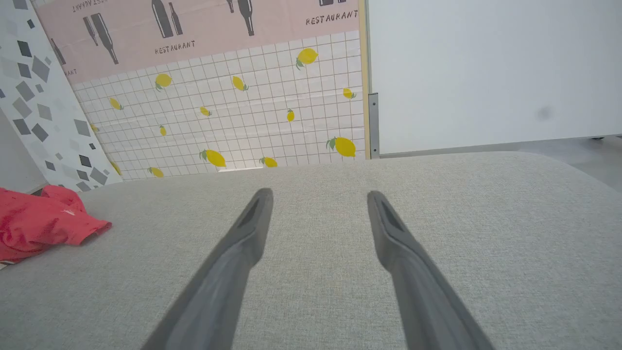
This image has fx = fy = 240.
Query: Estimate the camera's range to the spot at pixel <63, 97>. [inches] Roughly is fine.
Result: 41 in
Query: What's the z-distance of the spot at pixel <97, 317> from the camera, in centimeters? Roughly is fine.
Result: 24 cm
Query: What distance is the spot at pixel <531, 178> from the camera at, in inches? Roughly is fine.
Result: 14 in
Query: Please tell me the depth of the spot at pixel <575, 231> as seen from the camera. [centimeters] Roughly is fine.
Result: 25 cm
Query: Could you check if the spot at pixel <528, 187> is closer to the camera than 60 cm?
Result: yes
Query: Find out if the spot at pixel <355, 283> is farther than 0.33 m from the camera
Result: no
